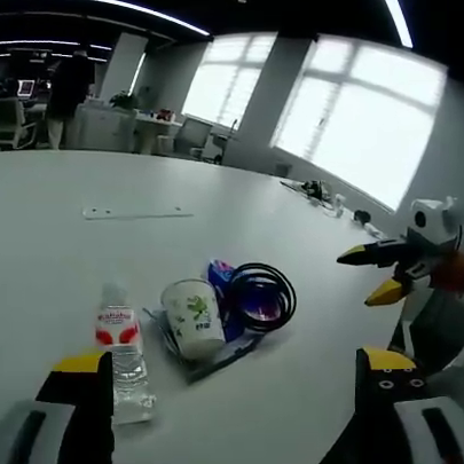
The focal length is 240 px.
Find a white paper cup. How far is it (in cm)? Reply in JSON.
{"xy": [187, 300], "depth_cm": 26.5}
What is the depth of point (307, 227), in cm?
91.6
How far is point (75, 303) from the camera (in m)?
0.27
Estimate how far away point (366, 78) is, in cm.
187.1
